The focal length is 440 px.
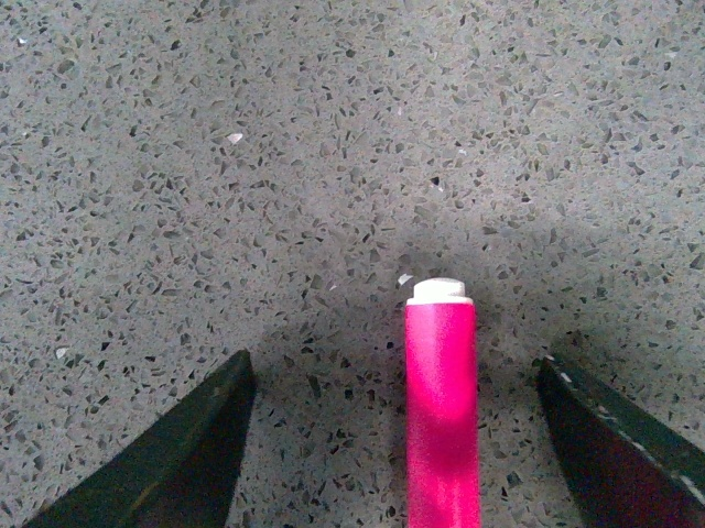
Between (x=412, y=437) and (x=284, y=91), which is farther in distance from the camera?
(x=284, y=91)

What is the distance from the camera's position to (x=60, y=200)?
0.11 metres

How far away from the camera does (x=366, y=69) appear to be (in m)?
0.12

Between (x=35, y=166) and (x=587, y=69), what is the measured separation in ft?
0.49

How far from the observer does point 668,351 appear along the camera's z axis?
10.1 centimetres

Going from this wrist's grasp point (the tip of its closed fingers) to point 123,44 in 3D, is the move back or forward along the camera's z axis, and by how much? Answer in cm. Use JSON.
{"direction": "forward", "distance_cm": 2.0}

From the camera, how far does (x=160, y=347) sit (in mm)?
106

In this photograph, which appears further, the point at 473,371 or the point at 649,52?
the point at 649,52

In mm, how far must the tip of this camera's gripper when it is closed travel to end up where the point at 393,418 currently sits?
12

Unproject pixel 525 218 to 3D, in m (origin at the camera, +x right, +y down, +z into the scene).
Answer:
(0.043, -0.013, 0.108)

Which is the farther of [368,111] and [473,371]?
[368,111]

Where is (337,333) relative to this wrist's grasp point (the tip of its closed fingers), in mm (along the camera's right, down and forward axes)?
(-12, -7, 4)

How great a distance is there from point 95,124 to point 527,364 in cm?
12.7

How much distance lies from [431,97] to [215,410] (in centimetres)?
9.1

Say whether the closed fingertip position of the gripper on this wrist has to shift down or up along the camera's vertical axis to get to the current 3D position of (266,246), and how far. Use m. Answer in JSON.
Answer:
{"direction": "up", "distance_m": 0.028}

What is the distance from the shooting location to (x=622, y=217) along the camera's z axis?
107 millimetres

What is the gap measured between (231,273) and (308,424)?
4.1 cm

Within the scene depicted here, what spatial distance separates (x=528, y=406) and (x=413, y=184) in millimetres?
59

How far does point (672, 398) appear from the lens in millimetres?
99

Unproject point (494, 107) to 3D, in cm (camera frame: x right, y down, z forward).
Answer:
(3.7, -4.2, 11.3)

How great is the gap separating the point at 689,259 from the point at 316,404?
9.6 cm

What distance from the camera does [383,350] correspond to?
10.4 centimetres

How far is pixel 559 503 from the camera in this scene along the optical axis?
9.7cm

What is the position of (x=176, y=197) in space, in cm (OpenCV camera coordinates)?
(-4.5, -1.8, 11.2)

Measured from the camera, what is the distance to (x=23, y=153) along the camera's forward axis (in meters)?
0.12
